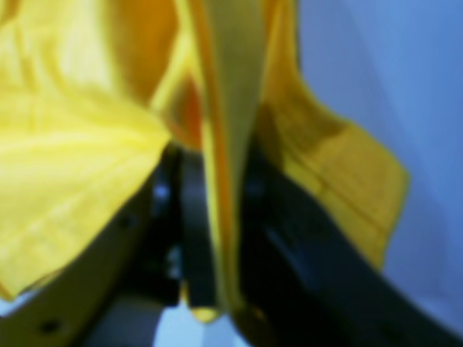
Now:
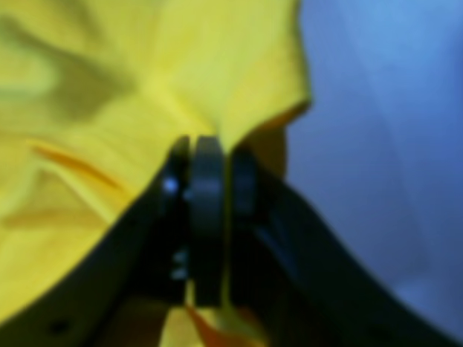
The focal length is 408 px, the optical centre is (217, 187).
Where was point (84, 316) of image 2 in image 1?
on the gripper
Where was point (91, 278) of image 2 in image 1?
on the gripper
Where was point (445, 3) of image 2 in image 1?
out of view
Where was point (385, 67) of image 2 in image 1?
out of view
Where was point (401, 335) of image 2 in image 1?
on the gripper
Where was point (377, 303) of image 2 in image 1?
on the gripper
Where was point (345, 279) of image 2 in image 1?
on the gripper
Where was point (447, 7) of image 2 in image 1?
out of view
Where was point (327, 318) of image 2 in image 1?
on the gripper
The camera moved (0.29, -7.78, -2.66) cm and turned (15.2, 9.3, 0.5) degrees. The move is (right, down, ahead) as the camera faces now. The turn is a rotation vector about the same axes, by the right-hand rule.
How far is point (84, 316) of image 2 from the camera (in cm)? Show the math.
In image 1: it moves with the camera, so can't triangulate
Estimated depth ≈ 6.1 cm
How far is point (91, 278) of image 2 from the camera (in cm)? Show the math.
In image 1: it moves with the camera, so can't triangulate
Estimated depth ≈ 6.9 cm
